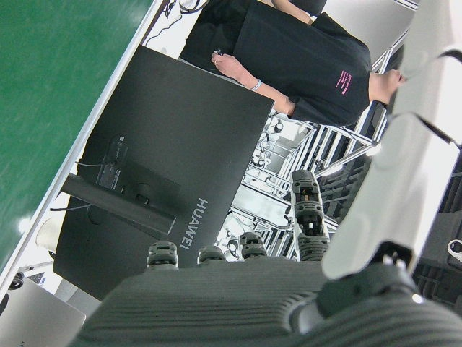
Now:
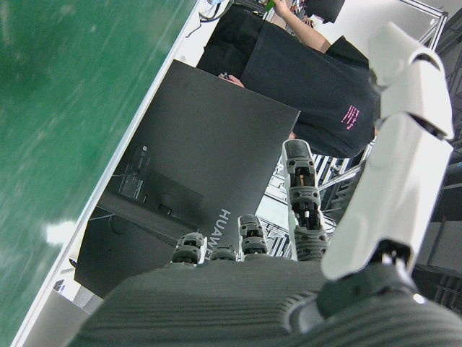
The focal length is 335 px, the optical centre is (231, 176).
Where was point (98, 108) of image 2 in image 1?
[53, 88]
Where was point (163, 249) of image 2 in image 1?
[142, 239]
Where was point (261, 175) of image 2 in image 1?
[238, 164]
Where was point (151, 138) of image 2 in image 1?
[127, 128]
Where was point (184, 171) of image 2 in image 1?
[161, 161]
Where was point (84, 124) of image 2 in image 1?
[38, 103]
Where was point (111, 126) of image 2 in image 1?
[70, 107]
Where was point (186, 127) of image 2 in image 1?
[163, 117]
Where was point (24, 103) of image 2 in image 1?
out of view
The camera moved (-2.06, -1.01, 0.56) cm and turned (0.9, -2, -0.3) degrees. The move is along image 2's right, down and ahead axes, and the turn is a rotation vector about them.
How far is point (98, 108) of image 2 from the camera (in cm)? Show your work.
In image 1: (53, 88)
Lens distortion: small
Without the rotation = (53, 88) rotated by (-0.9, 2, 0.3) degrees = (69, 94)
Shift in x = 69 - 98 = -29 px
Pixels from centre = 69 - 231 = -162 px
Depth = (focal length * move right - pixels from centre * move ahead) / shift = (335 * (-2.06) - (-162) * 0.56) / (-29) = (-690.1 - (-90.72)) / (-29) = -599.38 / (-29) = 20.7 cm
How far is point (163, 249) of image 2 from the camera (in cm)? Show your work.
In image 1: (142, 239)
Lens distortion: small
Without the rotation = (142, 239) rotated by (-0.9, 2, 0.3) degrees = (154, 243)
Shift in x = 154 - 163 = -9 px, too small to triangulate
Estimated depth ≈ 67.6 cm
